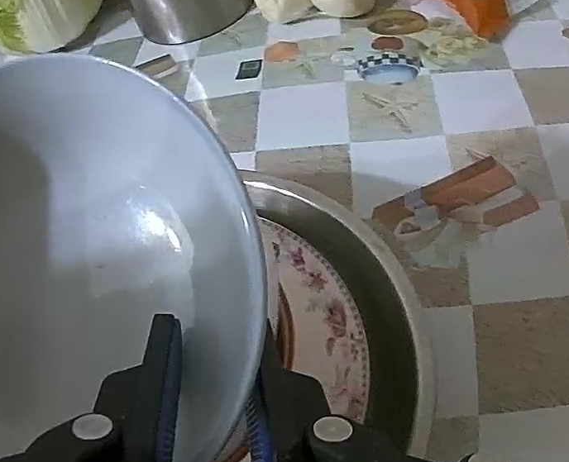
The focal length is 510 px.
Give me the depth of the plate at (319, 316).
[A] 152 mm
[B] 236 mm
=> B
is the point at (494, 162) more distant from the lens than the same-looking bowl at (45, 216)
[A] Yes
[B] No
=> A
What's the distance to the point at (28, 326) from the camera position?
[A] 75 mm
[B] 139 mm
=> B
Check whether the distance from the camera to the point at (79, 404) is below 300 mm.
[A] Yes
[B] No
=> A
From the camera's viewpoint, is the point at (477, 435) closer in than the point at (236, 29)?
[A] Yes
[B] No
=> A
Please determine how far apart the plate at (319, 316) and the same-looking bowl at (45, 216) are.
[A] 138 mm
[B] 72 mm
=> A
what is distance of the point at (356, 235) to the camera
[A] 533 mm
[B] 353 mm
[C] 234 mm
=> C
